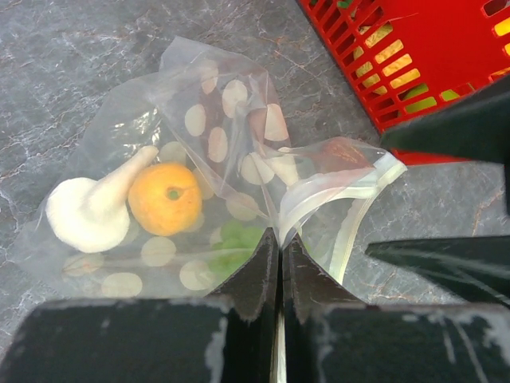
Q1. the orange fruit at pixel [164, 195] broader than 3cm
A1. yes

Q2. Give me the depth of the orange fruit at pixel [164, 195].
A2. Estimated at 280mm.

